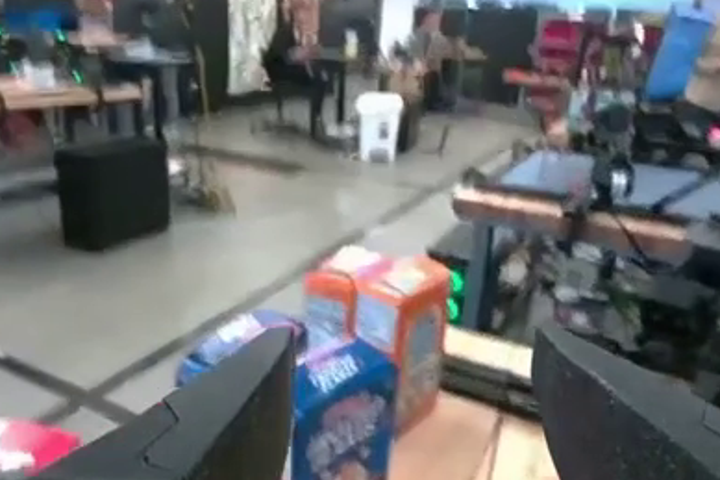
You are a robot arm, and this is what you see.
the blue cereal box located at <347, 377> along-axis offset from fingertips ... 17.7 centimeters
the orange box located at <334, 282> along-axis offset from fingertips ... 31.1 centimeters
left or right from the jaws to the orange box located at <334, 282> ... Left
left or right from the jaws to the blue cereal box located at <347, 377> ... Left
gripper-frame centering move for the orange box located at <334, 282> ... Left 3.7 centimeters and down 11.7 centimeters
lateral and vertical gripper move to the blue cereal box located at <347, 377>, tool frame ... Left 2.2 centimeters and down 11.4 centimeters
